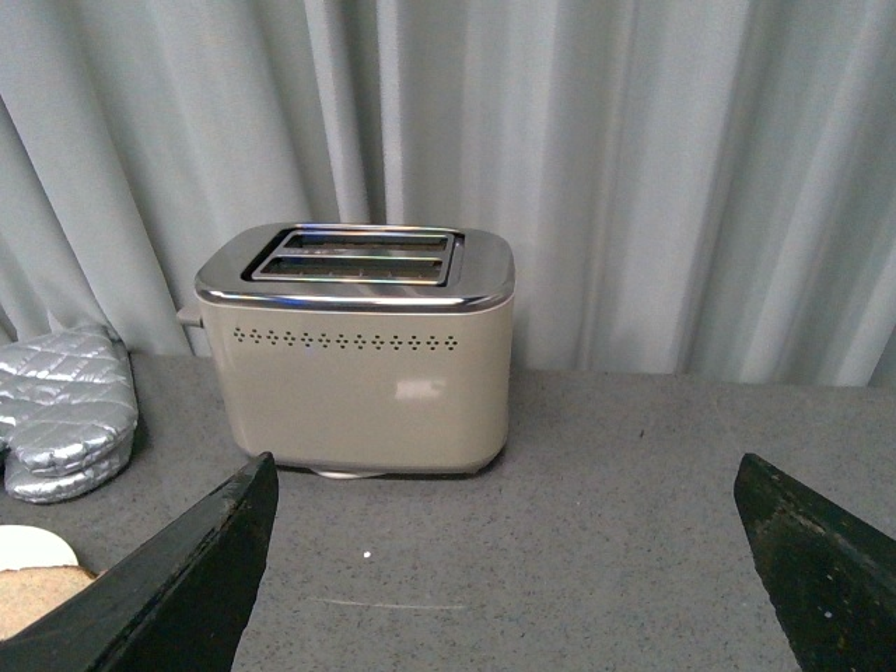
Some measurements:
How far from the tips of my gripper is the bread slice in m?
0.444
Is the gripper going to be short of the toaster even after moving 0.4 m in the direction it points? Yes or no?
No.
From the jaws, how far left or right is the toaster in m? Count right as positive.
-0.075
